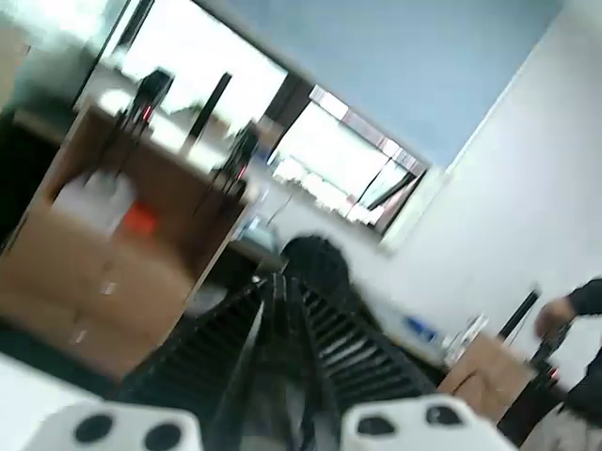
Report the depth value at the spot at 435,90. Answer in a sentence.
The camera sees the spot at 435,90 at a depth of 7.9 feet.
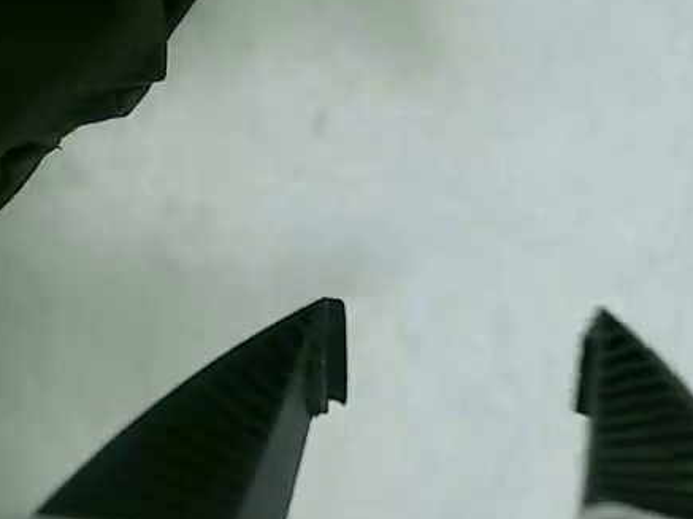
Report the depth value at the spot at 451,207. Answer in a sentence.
The camera sees the spot at 451,207 at a depth of 0.6 feet.
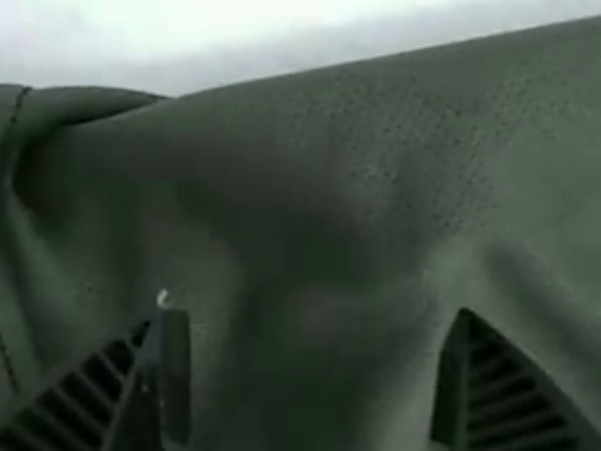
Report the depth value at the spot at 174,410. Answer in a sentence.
The camera sees the spot at 174,410 at a depth of 0.4 feet.
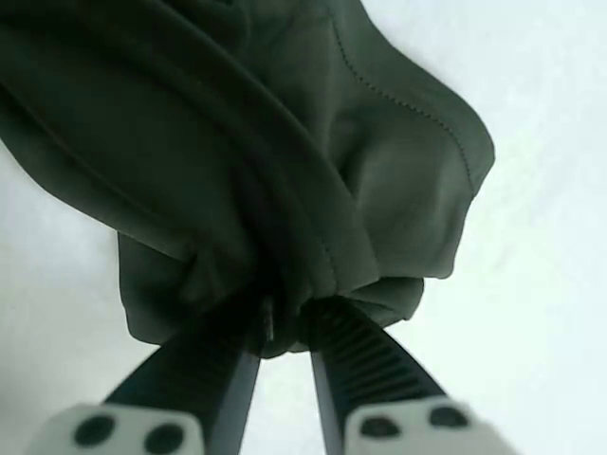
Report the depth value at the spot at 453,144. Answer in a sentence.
The camera sees the spot at 453,144 at a depth of 0.5 feet.
